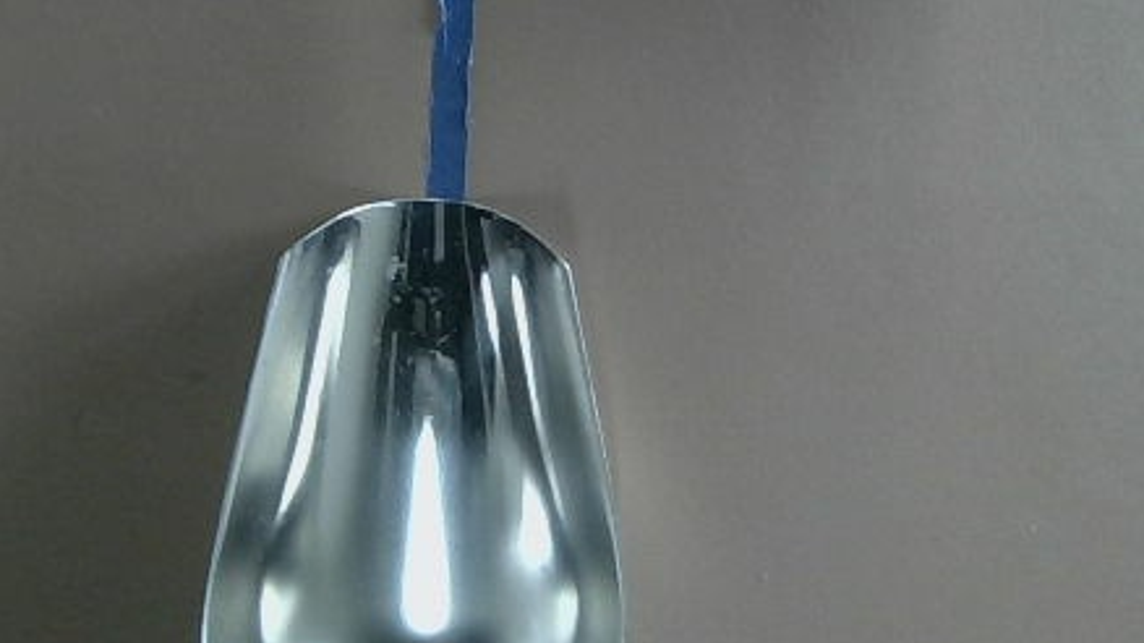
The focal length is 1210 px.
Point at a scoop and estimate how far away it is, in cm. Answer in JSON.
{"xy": [413, 623], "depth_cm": 28.8}
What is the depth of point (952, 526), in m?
0.324
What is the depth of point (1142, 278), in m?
0.322
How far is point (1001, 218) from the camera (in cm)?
32.0
